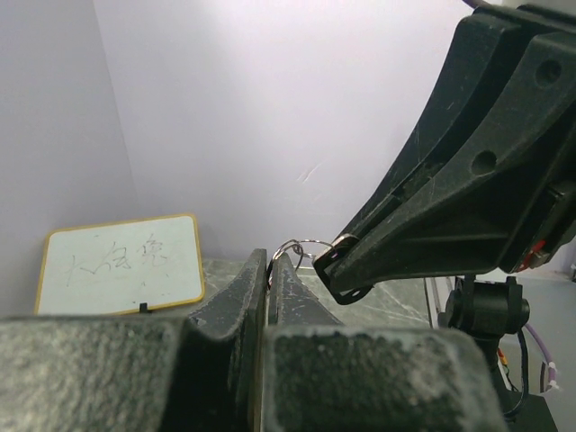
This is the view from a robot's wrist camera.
Can you tell me which is farther away, the spot at 573,231 or the spot at 522,45?
The spot at 573,231.
What's the depth of the spot at 126,257 in this frame?
706 mm.
Estimate the real-world distance between the spot at 557,101 and the spot at 126,257.
732 mm.
Compute the depth of the spot at 318,233 in camera coordinates.
824 mm.
How far does the camera sit from the spot at 319,53?
678 mm.
